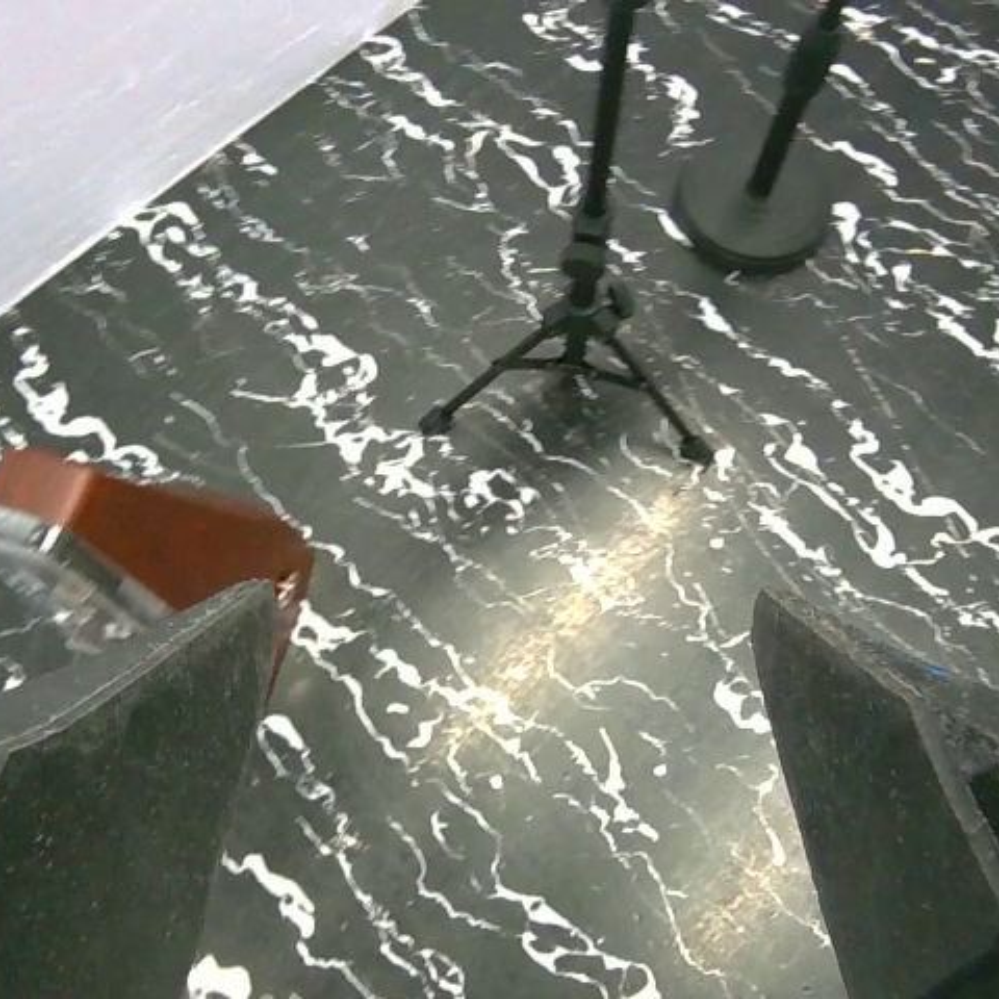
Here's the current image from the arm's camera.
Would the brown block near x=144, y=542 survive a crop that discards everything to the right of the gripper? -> Yes
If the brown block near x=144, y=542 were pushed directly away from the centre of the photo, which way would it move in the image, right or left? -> Left
